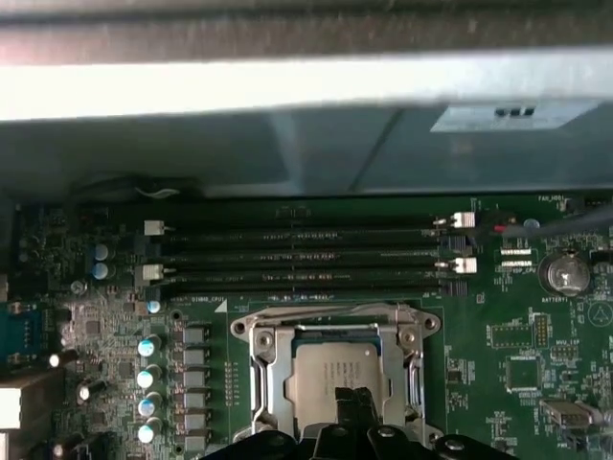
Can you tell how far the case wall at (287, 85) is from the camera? about 41 millimetres
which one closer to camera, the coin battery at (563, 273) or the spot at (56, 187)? the spot at (56, 187)
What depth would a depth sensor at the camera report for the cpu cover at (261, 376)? about 182 millimetres
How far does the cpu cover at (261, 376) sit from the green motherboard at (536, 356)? about 135 millimetres
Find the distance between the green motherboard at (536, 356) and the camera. about 185 millimetres
